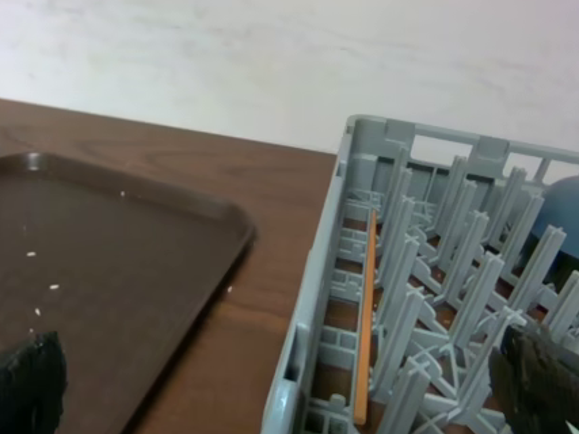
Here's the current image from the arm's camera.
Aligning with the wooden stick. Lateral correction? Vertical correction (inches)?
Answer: right by 2.0 in and down by 5.4 in
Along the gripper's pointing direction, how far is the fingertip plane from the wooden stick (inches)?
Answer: 4.5 in
